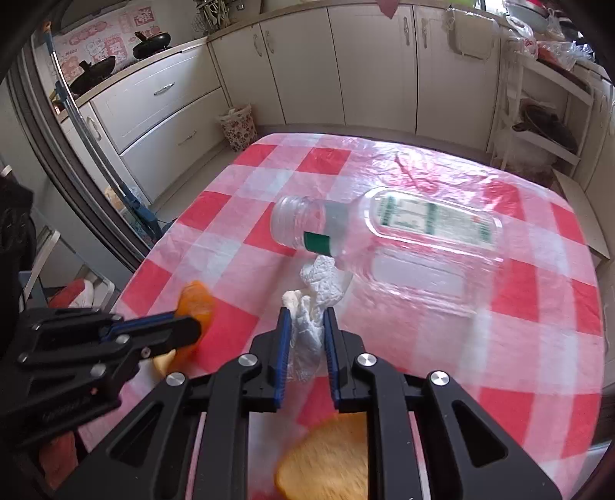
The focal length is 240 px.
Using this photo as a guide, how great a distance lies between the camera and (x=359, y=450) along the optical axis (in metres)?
0.092

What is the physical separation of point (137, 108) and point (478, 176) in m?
1.283

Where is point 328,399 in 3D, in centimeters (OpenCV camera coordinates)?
(1.3, 8.7, 12.6)

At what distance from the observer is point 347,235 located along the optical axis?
0.137m

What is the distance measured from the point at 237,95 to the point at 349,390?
1.555m

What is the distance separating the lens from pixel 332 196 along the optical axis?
230mm

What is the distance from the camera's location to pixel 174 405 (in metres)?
0.052

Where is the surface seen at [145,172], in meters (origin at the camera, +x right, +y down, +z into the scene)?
(-0.810, -0.427, 0.918)

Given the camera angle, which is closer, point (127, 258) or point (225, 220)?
point (225, 220)

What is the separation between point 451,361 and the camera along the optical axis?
0.123m

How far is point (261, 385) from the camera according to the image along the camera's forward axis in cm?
6.9

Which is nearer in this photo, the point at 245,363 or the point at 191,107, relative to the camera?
the point at 245,363

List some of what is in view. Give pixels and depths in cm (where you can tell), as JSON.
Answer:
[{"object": "clear plastic bottle", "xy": [388, 235]}, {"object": "crumpled white tissue", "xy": [313, 304], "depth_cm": 12.1}, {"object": "red checked tablecloth", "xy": [538, 308]}]

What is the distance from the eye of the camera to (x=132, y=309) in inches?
7.37

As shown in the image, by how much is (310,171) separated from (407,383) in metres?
0.242

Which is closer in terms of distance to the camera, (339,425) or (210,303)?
(339,425)

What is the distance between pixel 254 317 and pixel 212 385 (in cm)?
10.0

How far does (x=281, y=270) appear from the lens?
18.9 cm
